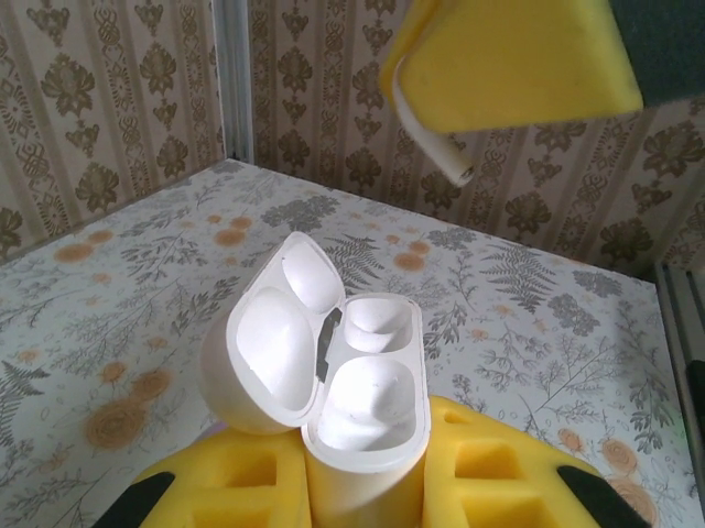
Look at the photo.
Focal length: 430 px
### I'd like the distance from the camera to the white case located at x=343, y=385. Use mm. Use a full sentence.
The camera depth at the white case located at x=343, y=385 is 79mm.

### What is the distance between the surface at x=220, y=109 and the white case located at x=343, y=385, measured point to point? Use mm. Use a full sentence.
The 3D distance between the surface at x=220, y=109 and the white case located at x=343, y=385 comes to 803mm.

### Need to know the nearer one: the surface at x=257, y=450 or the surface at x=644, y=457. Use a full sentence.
Of the surface at x=257, y=450 and the surface at x=644, y=457, the shallower in depth is the surface at x=257, y=450.

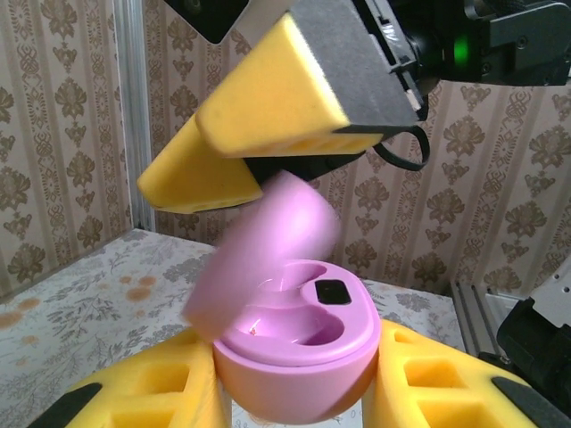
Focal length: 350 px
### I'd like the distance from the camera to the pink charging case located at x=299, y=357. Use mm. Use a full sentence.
The camera depth at the pink charging case located at x=299, y=357 is 65mm.

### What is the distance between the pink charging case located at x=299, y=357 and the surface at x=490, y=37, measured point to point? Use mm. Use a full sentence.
The 3D distance between the pink charging case located at x=299, y=357 and the surface at x=490, y=37 comes to 209mm.

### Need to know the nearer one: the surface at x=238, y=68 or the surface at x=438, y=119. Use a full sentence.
Of the surface at x=238, y=68 and the surface at x=438, y=119, the shallower in depth is the surface at x=238, y=68.

